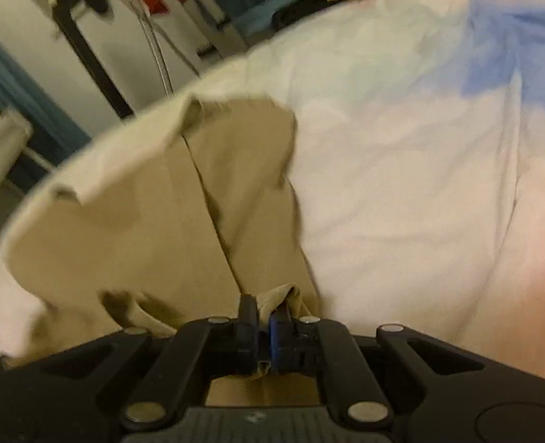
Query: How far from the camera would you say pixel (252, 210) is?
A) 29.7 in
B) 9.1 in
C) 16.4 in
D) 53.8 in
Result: B) 9.1 in
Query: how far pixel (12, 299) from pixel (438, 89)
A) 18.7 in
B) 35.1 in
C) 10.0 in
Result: A) 18.7 in
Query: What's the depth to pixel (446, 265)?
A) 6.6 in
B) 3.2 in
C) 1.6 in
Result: A) 6.6 in
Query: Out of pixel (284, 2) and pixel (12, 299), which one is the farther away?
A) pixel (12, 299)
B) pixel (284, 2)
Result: B) pixel (284, 2)
